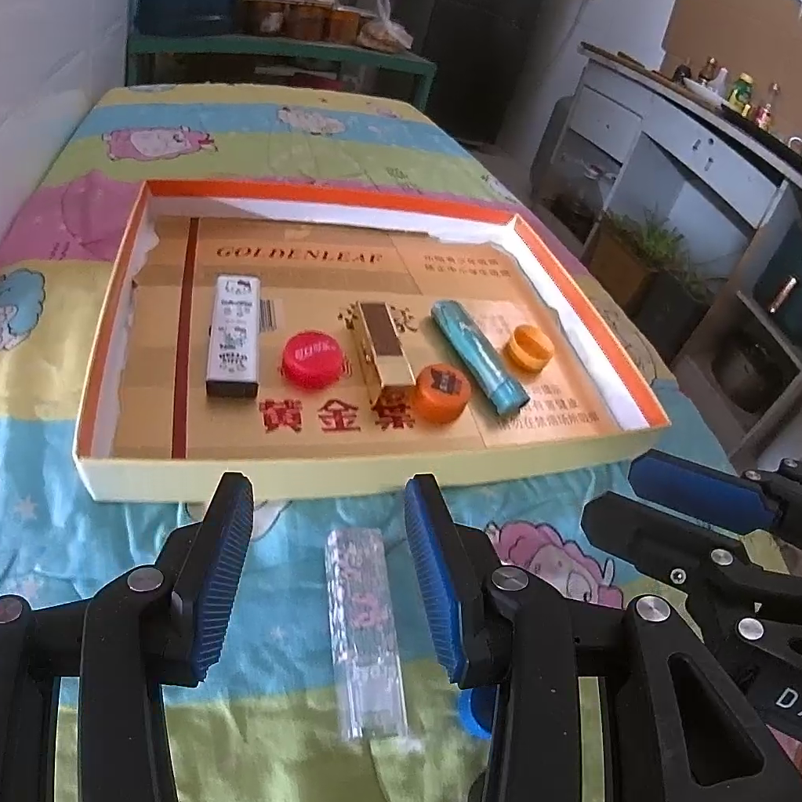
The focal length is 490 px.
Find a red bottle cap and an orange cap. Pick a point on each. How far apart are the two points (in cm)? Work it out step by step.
Red bottle cap: pixel (312, 359), depth ≈ 23.7 cm
Orange cap: pixel (443, 391), depth ≈ 23.9 cm
Difference in the image plane ≈ 6.7 cm
Depth difference = 23.9 − 23.7 = 0.2 cm
Distance = √(difference in the image plane² + depth difference²) = √(6.7² + 0.2²) = 6.7 cm
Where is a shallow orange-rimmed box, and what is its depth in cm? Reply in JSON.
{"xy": [204, 437], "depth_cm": 20.8}
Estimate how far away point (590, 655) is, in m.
0.062
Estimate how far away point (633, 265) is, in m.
1.230
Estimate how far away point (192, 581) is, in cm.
7.7
